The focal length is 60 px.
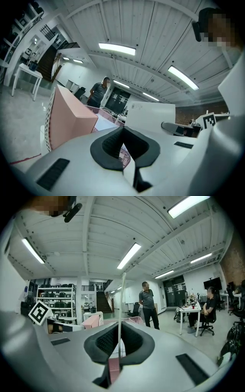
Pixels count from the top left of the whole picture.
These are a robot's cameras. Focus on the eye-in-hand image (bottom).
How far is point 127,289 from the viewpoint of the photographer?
492.3 centimetres

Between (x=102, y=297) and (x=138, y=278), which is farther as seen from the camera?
(x=102, y=297)

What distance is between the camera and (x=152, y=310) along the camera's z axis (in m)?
1.564

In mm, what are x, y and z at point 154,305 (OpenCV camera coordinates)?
(1000, 388, 1625)

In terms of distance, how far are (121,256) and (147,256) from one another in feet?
3.186

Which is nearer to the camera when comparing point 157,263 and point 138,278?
point 157,263

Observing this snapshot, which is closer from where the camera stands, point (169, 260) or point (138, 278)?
point (169, 260)

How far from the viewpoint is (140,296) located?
5.750ft

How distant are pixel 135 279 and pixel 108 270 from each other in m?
2.065

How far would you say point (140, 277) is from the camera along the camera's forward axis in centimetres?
372.7

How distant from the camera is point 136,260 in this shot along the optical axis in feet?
7.434

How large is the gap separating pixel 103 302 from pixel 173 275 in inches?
242.38

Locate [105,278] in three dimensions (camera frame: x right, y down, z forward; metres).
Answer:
(-0.971, -0.814, 3.278)

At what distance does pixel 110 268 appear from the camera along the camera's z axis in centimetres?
283.1

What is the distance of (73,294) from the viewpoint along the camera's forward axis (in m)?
2.271

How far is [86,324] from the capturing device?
235mm

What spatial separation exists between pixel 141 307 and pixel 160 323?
1.385 metres
